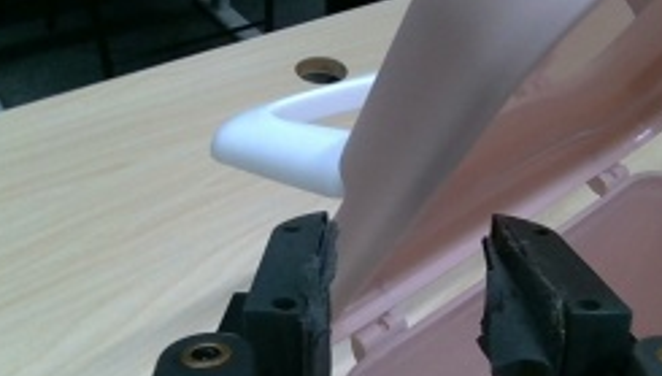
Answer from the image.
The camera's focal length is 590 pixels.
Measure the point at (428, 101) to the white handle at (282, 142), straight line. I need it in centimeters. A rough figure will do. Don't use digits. seven centimetres
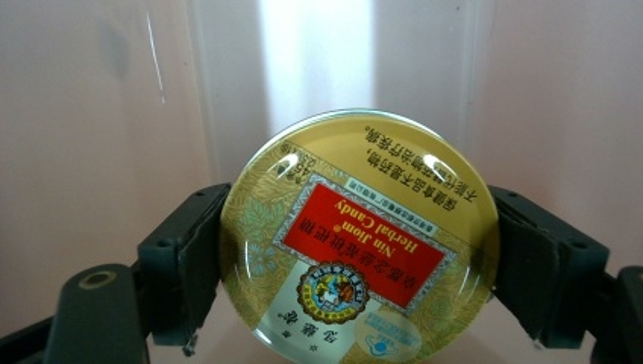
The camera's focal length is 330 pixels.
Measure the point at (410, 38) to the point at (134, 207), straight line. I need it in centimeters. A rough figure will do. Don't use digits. eighteen centimetres
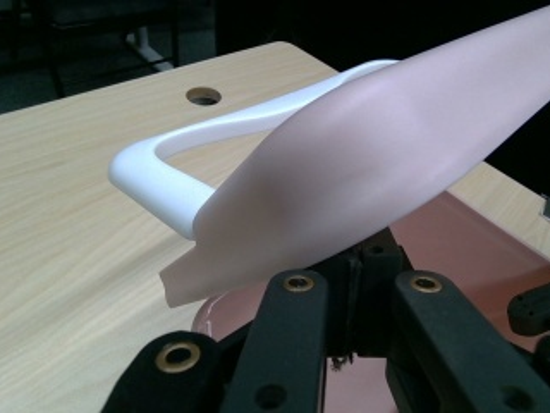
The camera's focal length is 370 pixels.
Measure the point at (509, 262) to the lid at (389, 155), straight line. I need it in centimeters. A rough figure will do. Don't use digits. twenty-five centimetres
